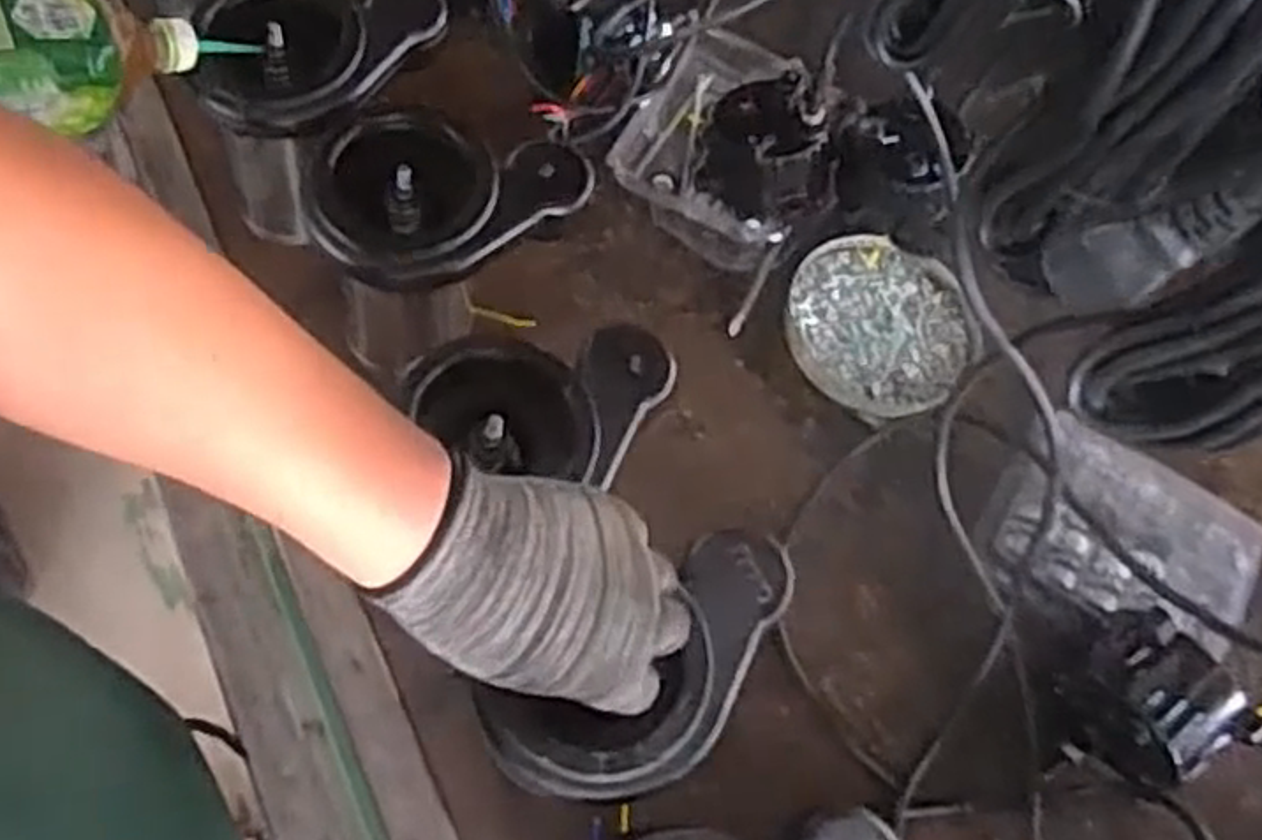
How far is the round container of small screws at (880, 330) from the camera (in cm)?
88.3
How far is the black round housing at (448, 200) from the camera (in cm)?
70.9
